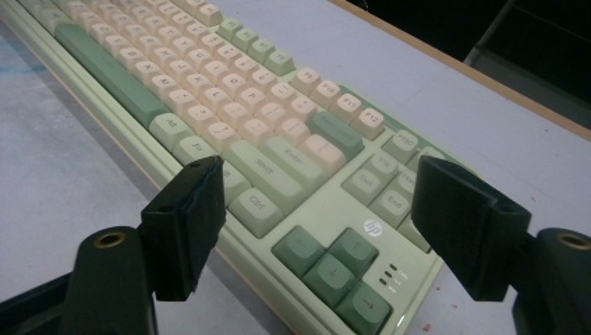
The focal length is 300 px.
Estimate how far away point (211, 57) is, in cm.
22.1
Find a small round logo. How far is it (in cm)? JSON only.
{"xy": [372, 226], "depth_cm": 15.9}
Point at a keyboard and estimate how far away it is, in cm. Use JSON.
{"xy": [195, 92], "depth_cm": 19.8}
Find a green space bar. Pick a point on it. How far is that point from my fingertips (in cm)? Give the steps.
Where the fingertips would meet: at (318, 185), depth ≈ 11.2 cm
Green space bar: at (120, 83), depth ≈ 18.6 cm
Forward = object depth - fingertip depth = 18.6 - 11.2 = 7.4 cm
Right of the fingertips ≈ -11.6 cm
Down from the fingertips ≈ -5.8 cm
Straight-line distance = sqrt(forward^2 + right^2 + down^2) = sqrt(7.4^2 + (-11.6)^2 + (-5.8)^2) = 14.9 cm
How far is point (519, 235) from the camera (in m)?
0.067
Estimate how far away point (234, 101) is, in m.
0.203
